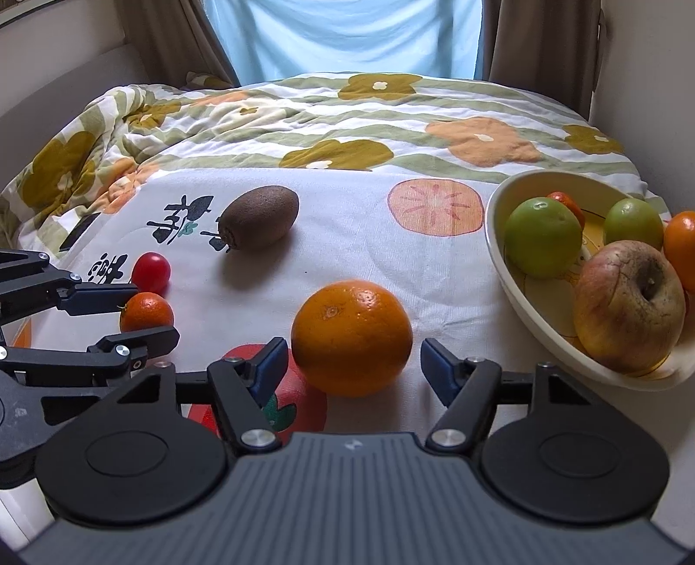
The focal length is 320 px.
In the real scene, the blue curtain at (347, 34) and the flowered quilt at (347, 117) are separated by 73.1 centimetres, point to point.
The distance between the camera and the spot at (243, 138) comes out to 81.4 centimetres.
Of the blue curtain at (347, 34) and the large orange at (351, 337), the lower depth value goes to the large orange.
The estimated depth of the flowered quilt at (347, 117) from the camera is 83.1 centimetres.
